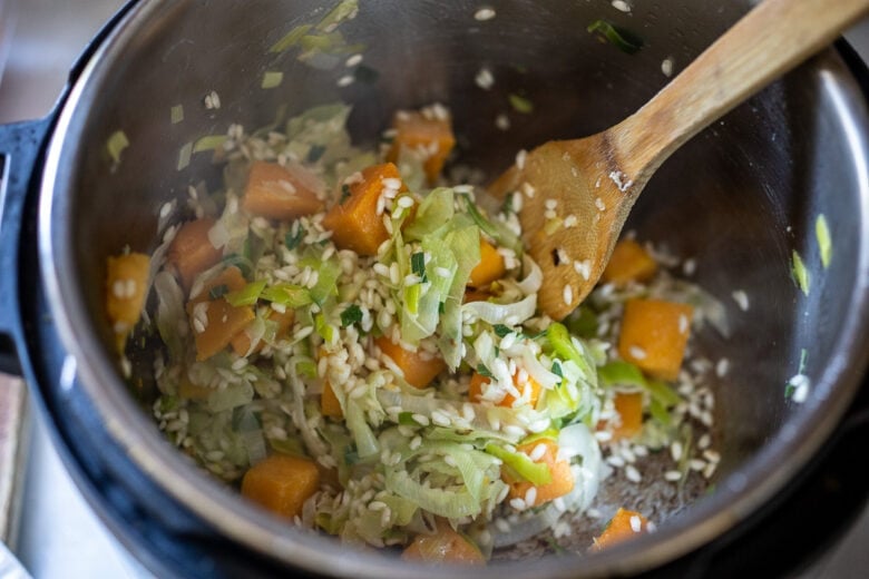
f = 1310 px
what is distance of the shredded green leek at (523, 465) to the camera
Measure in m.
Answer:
0.390 m
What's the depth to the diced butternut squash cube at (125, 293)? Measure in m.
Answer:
0.344 m
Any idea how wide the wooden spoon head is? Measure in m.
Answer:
0.054 m
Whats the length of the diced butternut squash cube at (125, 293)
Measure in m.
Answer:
0.026 m
